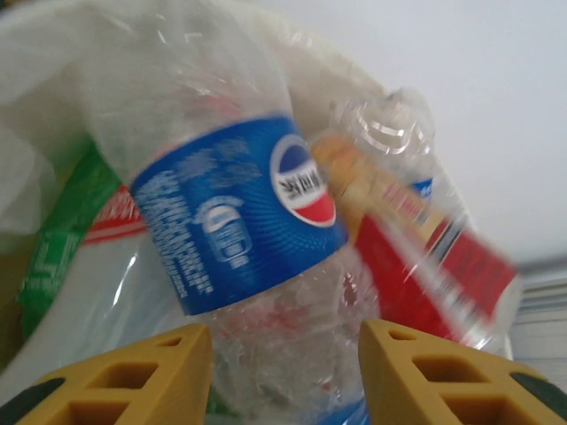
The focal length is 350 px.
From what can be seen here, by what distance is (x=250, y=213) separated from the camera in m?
0.097

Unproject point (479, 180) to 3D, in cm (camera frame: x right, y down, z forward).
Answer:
(32.2, -4.8, 55.2)

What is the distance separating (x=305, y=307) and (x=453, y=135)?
0.450m

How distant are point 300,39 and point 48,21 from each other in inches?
4.46

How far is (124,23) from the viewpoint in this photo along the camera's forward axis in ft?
0.433

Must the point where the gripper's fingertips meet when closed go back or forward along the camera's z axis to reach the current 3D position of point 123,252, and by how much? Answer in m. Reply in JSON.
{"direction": "forward", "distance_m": 0.042}

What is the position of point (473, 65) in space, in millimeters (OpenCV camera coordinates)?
(215, -161, 379)

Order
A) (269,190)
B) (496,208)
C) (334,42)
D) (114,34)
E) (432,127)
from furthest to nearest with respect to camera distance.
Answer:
(496,208)
(432,127)
(334,42)
(114,34)
(269,190)

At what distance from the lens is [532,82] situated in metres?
0.388

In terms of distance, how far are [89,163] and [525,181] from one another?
60.7 centimetres

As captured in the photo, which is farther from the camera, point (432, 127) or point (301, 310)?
point (432, 127)

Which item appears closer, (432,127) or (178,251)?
(178,251)

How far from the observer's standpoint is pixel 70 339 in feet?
0.418

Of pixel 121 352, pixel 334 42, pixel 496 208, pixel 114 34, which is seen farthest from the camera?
pixel 496 208

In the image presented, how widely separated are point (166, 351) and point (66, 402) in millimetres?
21

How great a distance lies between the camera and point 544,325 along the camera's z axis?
72.1 centimetres

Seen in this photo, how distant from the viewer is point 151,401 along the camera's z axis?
5.8 cm

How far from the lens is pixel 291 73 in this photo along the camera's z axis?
192mm

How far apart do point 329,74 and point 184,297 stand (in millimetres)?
150

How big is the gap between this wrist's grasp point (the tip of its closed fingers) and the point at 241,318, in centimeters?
2.2

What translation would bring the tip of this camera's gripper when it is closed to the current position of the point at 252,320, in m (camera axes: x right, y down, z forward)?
(-0.010, 0.001, 0.019)

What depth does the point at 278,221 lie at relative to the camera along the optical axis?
98 mm

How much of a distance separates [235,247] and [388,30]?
0.352 m

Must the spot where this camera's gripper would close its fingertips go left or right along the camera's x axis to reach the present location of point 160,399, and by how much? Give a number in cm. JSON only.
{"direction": "left", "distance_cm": 2.2}

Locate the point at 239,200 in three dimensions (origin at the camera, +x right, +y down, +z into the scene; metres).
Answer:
(-0.011, -0.003, 0.097)

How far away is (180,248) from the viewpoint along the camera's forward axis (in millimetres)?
100
